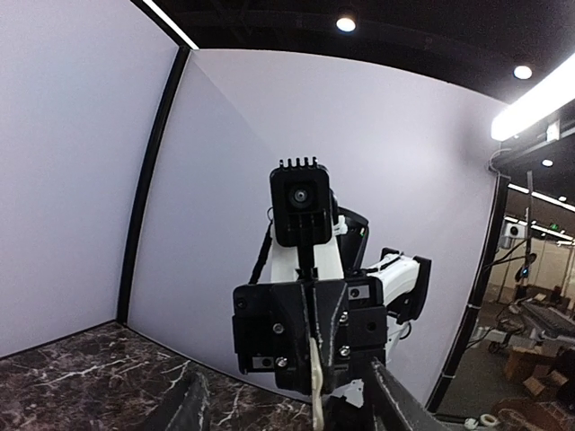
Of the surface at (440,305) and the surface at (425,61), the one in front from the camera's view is the surface at (440,305).
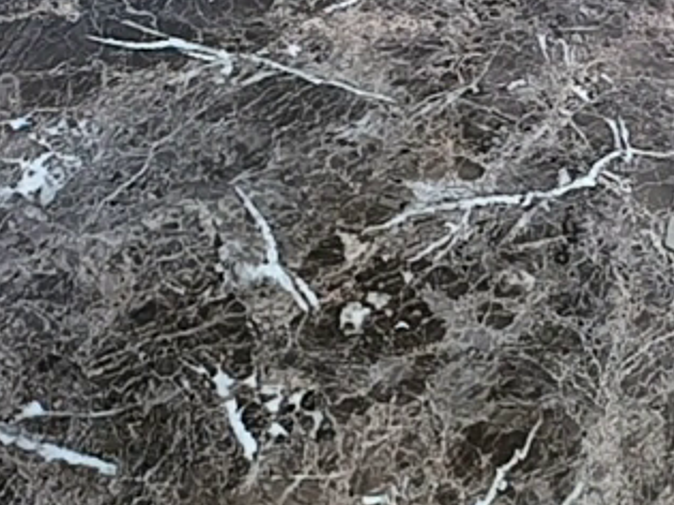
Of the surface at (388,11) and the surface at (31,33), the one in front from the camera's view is the surface at (31,33).
